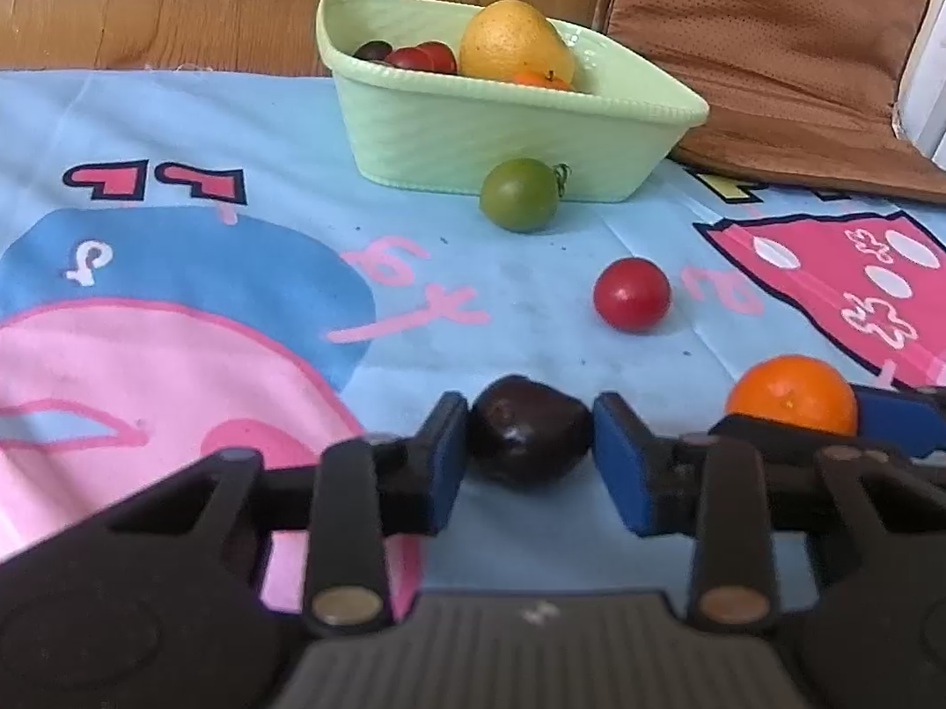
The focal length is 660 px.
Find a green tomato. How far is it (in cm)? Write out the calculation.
Location: (521, 190)
Edge pixels: (482, 186), (557, 203)
Size in pixels = √((557 - 482)² + (203 - 186)²) = 77 px
Real size ≈ 2.9 cm
Depth = focal length · real size / size in pixels = 660 · 2.9 / 77 = 24.9 cm
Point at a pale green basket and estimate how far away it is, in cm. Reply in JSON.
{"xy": [418, 130], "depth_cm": 24.0}
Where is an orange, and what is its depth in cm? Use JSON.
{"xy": [789, 389], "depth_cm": 16.6}
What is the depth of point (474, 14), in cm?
37.2
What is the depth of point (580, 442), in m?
0.148
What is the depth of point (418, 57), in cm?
32.9
